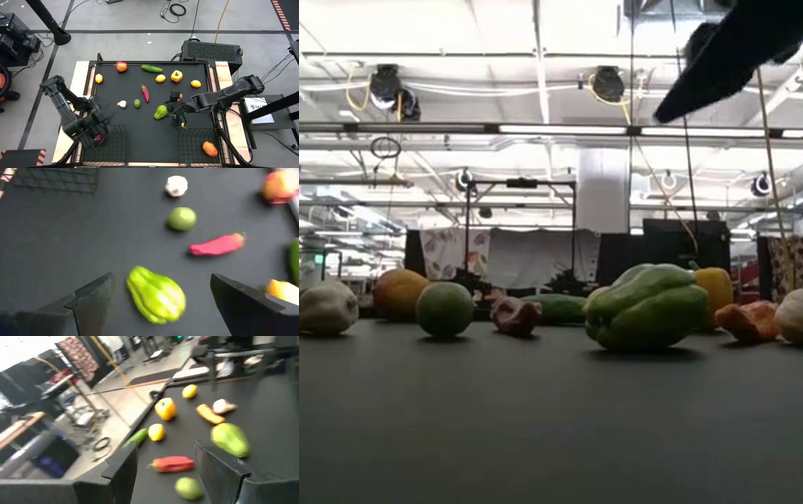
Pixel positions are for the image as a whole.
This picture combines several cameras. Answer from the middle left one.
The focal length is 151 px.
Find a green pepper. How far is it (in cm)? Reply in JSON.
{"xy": [156, 294], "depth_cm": 21.7}
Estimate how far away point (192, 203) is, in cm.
38.4
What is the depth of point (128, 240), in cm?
30.9
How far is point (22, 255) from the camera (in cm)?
26.3
